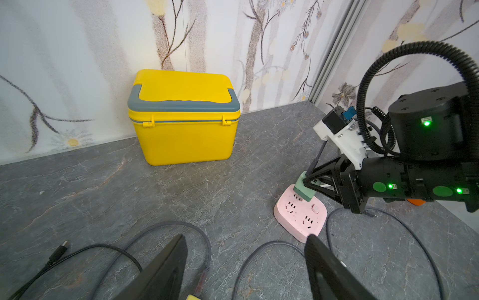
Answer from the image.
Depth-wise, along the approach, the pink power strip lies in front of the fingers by 19.1 cm.
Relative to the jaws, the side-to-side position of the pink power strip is 11.8 cm right.
